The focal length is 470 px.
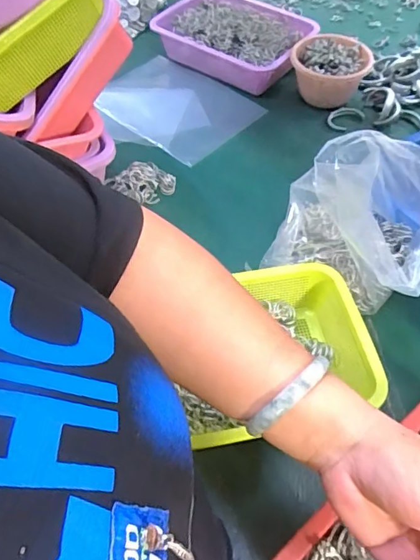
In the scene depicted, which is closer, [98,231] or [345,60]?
[98,231]

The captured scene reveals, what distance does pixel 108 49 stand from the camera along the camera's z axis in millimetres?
622

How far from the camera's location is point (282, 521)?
49.6 centimetres

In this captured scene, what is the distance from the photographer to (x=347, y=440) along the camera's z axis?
273 millimetres

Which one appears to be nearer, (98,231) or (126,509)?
(126,509)

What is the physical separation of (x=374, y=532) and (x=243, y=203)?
56.0cm

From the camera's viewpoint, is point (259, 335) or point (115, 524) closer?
point (115, 524)

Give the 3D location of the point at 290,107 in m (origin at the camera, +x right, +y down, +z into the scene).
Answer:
(0.159, -0.341, 0.892)

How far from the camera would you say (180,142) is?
86.3cm

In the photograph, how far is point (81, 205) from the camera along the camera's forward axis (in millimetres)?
278

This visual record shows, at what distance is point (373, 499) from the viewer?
26.4 cm

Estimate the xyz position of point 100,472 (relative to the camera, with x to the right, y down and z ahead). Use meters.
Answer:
(-0.037, 0.065, 0.166)

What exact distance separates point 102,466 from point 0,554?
38mm

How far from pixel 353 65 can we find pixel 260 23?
0.22 metres

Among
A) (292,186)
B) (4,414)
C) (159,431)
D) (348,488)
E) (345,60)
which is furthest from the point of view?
(345,60)

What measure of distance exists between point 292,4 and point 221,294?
1096 mm

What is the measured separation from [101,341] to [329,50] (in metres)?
0.84

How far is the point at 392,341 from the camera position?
64.3 centimetres

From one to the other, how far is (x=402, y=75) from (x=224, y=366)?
2.719ft

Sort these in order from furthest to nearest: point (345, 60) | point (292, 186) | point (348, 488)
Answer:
point (345, 60) → point (292, 186) → point (348, 488)

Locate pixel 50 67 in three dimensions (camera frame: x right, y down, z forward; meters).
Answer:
(-0.204, -0.273, 0.583)

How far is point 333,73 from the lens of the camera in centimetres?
81.9

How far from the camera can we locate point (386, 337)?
648mm
